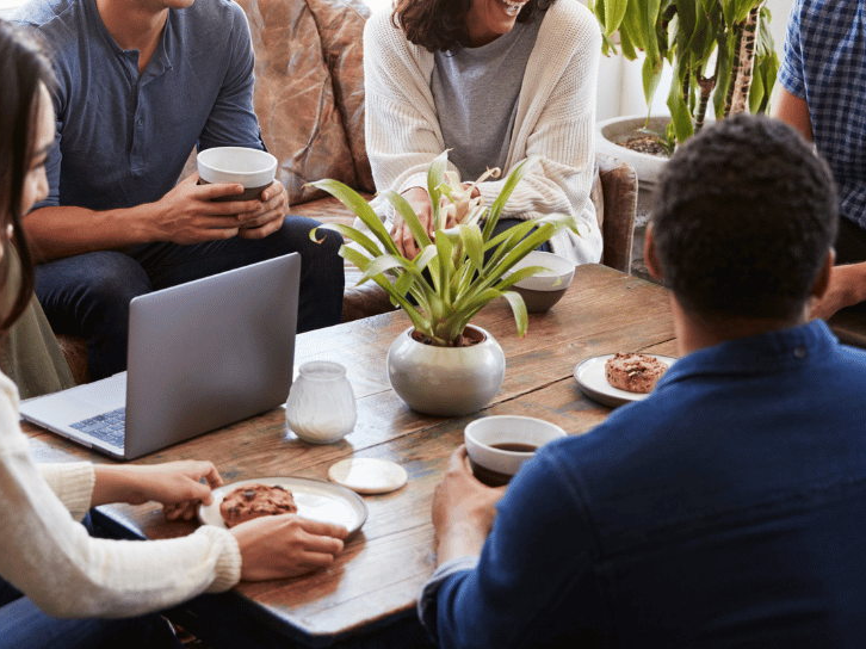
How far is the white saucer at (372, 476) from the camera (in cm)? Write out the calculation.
Edges: (328, 475), (407, 477)
Real span: about 9.7 cm
Span in the image = sqrt((407 - 328)^2 + (477 - 475)^2) = 79 px
Focal length: about 1320 px
Distance from the camera = focal length * real span / span in the image = 1320 * 9.7 / 79 = 162.1 cm
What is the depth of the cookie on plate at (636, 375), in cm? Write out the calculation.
Edges: (605, 364), (663, 373)
Real span: about 8.4 cm
Span in the image = sqrt((663 - 605)^2 + (373 - 364)^2) = 59 px
Distance from the camera = focal length * real span / span in the image = 1320 * 8.4 / 59 = 187.9 cm
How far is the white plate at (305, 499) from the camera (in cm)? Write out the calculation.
Edges: (198, 508), (366, 515)
Real span: about 19.2 cm
Span in the image = sqrt((366 - 198)^2 + (515 - 508)^2) = 168 px
Distance from the camera = focal length * real span / span in the image = 1320 * 19.2 / 168 = 150.9 cm
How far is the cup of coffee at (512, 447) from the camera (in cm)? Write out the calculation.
Edges: (463, 434), (567, 434)
Real span: about 12.3 cm
Span in the image = 567 - 463 = 104 px
Distance from the camera = focal length * real span / span in the image = 1320 * 12.3 / 104 = 156.1 cm
